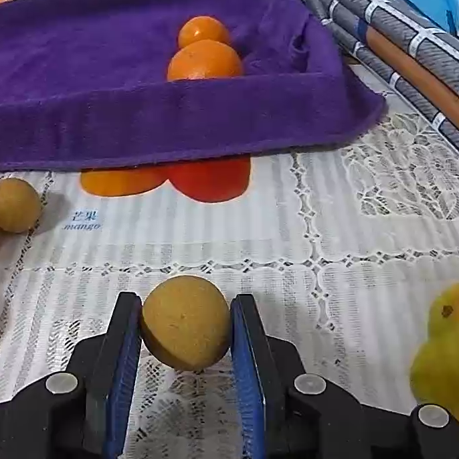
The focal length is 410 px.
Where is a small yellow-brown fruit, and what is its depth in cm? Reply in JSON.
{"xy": [187, 330], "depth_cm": 10.4}
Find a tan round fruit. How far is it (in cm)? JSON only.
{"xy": [16, 205], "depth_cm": 16.8}
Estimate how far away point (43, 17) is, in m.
0.34
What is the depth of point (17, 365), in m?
0.13
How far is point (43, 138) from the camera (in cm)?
19.2
